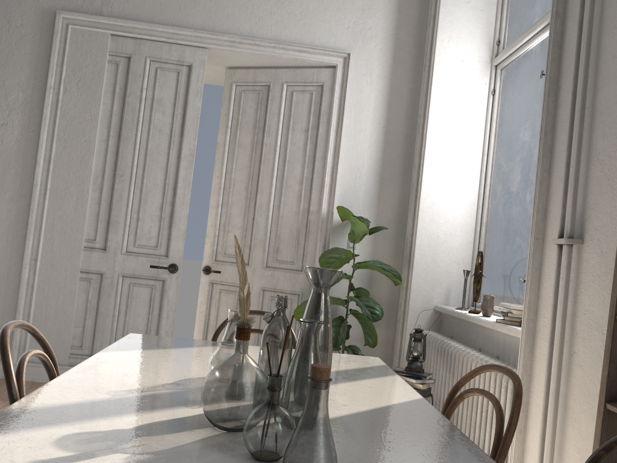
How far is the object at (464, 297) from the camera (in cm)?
382.5
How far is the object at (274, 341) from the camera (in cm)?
141.8
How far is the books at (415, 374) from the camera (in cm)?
313.4
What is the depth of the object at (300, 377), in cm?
131.0
